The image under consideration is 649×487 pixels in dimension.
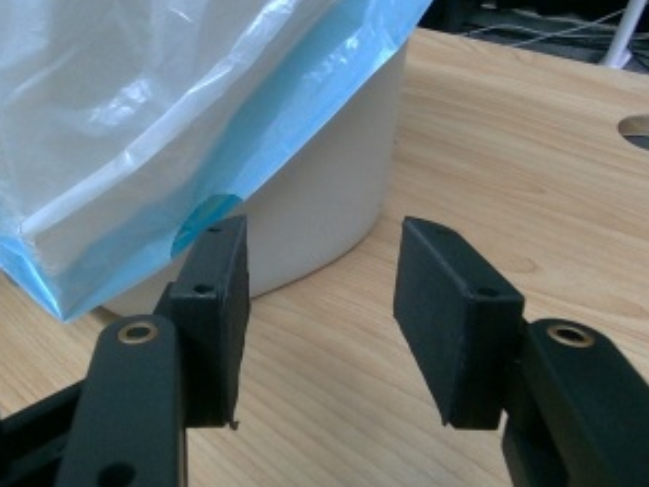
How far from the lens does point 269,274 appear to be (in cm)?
23.1

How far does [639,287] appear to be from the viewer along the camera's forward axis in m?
0.248

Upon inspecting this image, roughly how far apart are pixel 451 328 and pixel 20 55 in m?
0.107

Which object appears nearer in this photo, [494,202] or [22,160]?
[22,160]

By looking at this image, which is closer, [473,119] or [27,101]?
[27,101]

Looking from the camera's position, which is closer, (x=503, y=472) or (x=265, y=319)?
(x=503, y=472)

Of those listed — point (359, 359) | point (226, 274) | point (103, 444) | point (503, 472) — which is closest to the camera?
point (103, 444)

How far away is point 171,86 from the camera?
121mm

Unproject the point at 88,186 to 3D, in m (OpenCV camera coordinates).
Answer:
(-0.064, -0.016, 0.124)

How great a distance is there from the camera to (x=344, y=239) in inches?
9.81

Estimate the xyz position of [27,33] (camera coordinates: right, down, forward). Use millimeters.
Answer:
(-66, -47, 98)

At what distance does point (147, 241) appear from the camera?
0.155 m

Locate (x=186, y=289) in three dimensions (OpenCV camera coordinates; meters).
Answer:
(-0.022, 0.007, 0.074)

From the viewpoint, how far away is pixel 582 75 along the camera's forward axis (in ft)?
1.321

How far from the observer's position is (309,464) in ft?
0.609

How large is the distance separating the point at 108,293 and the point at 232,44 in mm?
97

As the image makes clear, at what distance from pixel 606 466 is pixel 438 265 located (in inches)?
1.58

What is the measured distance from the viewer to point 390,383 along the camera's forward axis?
21.0 cm

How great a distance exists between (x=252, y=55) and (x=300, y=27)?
1.7cm

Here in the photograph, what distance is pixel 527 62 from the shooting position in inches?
16.56

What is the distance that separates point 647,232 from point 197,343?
11.00 inches

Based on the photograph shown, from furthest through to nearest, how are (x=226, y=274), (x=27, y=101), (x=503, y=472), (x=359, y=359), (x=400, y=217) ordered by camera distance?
(x=400, y=217), (x=359, y=359), (x=503, y=472), (x=27, y=101), (x=226, y=274)

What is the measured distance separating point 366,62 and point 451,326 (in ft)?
0.309
